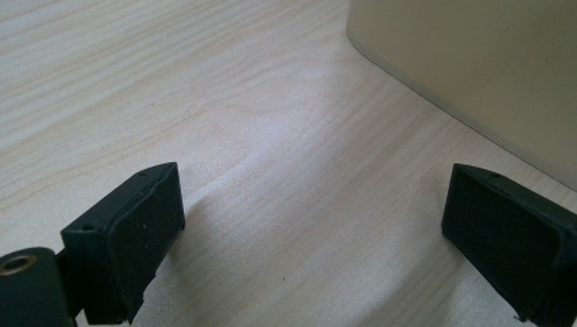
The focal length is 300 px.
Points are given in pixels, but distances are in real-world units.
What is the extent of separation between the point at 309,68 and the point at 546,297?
0.353 feet

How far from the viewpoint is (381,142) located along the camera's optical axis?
0.113 m

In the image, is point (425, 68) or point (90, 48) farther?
point (90, 48)

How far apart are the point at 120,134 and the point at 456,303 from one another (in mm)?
130

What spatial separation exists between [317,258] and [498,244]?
0.159 ft

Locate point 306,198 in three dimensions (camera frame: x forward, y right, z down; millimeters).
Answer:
(103, 6, 12)

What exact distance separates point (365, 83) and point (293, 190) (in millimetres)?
58

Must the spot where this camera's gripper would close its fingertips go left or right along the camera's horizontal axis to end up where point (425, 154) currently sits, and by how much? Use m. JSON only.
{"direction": "right", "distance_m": 0.042}

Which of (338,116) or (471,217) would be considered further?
(338,116)

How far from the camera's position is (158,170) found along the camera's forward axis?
3.22 inches

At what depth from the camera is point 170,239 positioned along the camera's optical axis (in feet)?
0.266

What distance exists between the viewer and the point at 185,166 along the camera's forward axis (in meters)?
0.107

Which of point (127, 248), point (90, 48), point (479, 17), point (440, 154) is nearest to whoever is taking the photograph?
point (127, 248)

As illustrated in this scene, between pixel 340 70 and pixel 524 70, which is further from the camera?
pixel 340 70

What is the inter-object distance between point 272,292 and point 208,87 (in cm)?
8.4

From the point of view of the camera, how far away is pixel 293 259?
0.305 feet

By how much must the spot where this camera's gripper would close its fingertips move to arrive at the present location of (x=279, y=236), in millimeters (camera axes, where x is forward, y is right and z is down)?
(-17, -13, 16)

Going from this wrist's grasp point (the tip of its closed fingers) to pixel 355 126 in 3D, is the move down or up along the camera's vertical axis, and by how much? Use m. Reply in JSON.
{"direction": "up", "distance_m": 0.022}

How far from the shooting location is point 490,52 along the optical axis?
0.308ft

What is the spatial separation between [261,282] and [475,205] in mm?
64

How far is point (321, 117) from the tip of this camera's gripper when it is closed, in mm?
26

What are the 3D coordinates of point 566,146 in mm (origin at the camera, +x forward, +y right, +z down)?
(96, 91, -6)

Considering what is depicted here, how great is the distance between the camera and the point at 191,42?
13.7cm

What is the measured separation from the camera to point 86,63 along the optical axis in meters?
0.130

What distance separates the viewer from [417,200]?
0.337 feet

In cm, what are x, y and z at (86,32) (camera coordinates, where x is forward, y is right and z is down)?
(14.0, -9.6, -6.3)

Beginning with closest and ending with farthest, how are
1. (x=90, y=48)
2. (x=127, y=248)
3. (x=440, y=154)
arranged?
(x=127, y=248) → (x=440, y=154) → (x=90, y=48)
